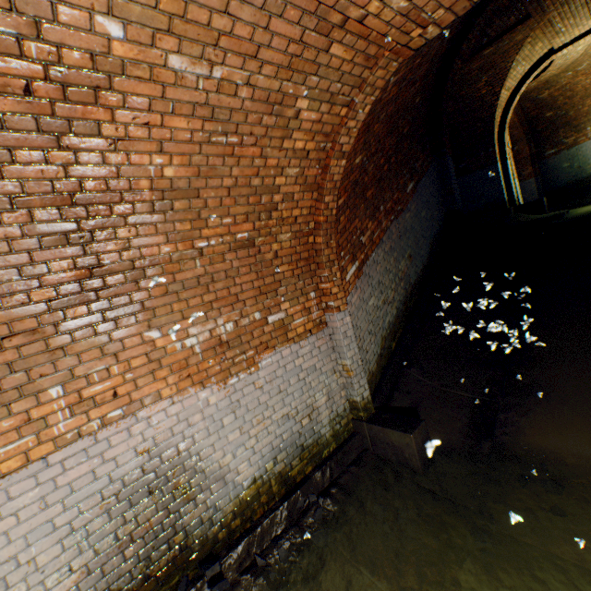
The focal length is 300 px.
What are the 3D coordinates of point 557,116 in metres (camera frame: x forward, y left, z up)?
(11.95, -10.59, 7.23)

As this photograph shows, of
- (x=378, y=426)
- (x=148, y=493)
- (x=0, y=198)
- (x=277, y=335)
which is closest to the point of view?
(x=0, y=198)

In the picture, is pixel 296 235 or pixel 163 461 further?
pixel 296 235

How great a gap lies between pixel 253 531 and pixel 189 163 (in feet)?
11.8

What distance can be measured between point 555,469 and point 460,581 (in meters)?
1.54

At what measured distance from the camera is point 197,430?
290cm

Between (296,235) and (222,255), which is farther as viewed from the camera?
(296,235)

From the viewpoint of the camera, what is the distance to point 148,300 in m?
2.65

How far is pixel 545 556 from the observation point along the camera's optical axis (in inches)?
107

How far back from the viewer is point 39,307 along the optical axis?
7.05 ft

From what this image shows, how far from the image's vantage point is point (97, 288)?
2371 millimetres

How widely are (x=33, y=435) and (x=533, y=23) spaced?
11743 mm

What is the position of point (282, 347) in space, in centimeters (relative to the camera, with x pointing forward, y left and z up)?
(364, 16, -64)

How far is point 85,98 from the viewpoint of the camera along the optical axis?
69.6 inches

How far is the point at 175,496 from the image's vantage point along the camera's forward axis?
8.94 ft

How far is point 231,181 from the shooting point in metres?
2.79

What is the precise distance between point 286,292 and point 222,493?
2.26m

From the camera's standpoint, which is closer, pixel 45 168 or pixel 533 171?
pixel 45 168

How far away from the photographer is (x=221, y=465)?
302cm

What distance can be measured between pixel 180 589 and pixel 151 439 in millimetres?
1344

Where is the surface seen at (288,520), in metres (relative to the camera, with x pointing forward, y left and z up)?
(3.31, 0.08, -2.52)

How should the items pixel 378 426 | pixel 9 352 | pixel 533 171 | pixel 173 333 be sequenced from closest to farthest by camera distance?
1. pixel 173 333
2. pixel 9 352
3. pixel 378 426
4. pixel 533 171

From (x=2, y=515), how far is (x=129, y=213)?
229 centimetres
